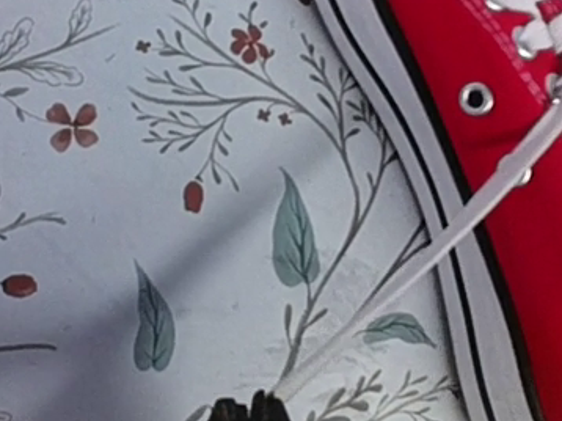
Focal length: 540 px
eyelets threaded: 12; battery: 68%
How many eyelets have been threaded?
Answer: 12 eyelets
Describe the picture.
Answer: A close-up shows part of a red shoe with white edging and a white lace stretching across a leaf-and-flower patterned surface to a dark gripper at the bottom edge.
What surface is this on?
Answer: A pale surface with a floral print
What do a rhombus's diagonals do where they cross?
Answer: They bisect each other at right angles.
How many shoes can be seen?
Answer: There is one shoe, partly in view.
Need depth of the shoe at (534, 186) from the camera. Measure in cm. Round it.
Answer: The estimated depth of the shoe at (534, 186) from the camera is 12 centimetres.
